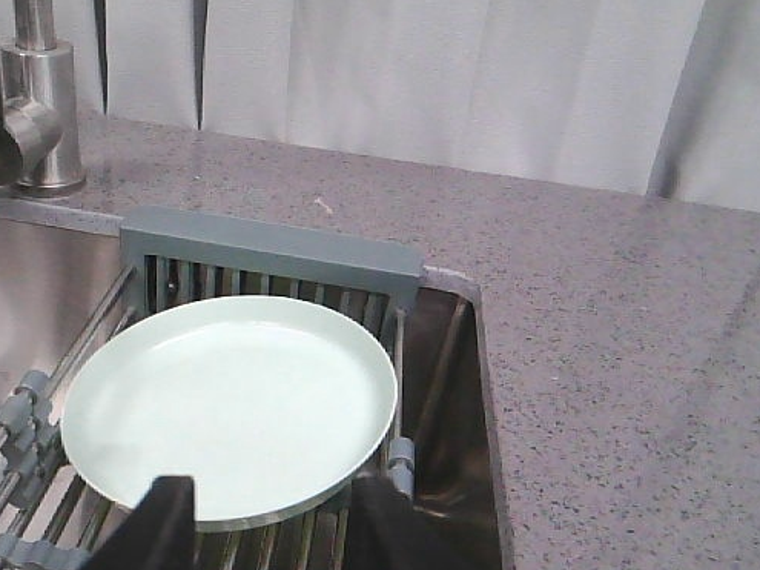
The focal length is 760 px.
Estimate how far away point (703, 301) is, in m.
0.471
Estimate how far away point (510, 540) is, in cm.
30.4
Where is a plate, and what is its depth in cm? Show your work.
Location: (263, 397)
Edges: (68, 453), (394, 372)
Size in pixels = √((394 - 68)² + (453 - 372)²) = 336 px
Physical size ≈ 17.8 cm
Depth = focal length · physical size / size in pixels = 760 · 17.8 / 336 = 40.3 cm
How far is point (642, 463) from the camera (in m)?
0.343
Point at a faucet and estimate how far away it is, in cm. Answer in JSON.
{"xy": [20, 142], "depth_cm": 45.4}
